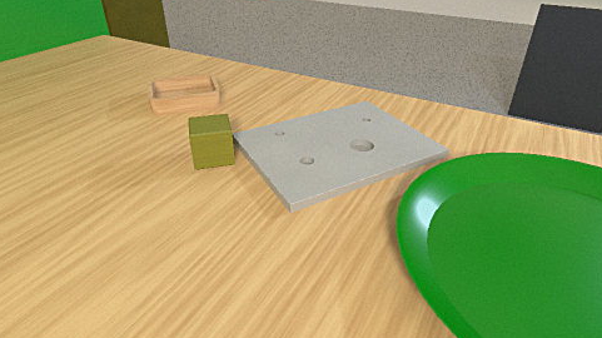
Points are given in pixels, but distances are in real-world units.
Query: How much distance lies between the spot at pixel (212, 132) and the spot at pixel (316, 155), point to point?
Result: Approximately 9.8 cm
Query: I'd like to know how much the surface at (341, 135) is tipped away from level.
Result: Approximately 0 degrees
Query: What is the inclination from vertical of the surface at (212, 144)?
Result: Approximately 0 degrees
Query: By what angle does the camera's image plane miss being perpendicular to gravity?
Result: Approximately 56 degrees
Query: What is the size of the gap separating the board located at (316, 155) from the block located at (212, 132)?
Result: Approximately 0.4 cm
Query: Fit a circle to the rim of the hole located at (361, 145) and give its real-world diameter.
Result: Approximately 2.4 cm
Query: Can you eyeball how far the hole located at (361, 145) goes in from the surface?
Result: Approximately 0.7 cm
